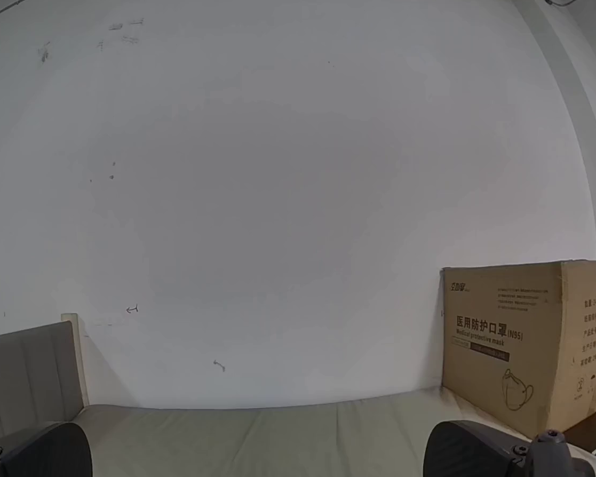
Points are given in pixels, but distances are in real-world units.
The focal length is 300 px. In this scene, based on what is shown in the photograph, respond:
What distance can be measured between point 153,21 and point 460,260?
1.872m

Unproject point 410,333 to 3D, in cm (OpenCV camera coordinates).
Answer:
(46.3, 37.0, 113.8)

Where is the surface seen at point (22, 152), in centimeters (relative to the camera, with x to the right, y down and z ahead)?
(-130.6, -47.6, 101.8)

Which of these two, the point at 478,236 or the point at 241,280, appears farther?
the point at 478,236

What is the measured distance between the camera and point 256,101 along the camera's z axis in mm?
1189

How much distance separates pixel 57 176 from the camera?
1.031 meters

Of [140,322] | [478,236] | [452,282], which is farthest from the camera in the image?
[478,236]

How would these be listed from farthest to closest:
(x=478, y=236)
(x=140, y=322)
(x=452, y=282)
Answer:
(x=478, y=236) > (x=452, y=282) > (x=140, y=322)

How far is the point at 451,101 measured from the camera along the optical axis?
4.307 feet

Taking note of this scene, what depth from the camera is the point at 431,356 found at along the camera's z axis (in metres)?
1.138

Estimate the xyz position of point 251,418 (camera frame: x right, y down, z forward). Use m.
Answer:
(-0.149, 0.616, 0.901)

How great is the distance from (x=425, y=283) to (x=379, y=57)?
3.519 feet

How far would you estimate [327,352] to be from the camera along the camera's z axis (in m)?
1.084

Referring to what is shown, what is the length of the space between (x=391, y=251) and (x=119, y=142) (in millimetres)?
1209

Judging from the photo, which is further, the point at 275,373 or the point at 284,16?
the point at 284,16

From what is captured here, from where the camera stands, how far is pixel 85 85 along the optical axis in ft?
3.626

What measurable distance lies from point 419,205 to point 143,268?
113.1cm

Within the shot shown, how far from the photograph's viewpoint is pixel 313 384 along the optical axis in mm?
1058

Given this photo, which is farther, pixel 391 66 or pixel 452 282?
pixel 391 66

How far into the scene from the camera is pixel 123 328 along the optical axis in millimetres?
991

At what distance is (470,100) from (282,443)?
1.725 m

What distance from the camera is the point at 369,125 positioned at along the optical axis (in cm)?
123.5

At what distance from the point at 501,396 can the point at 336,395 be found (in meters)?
0.617
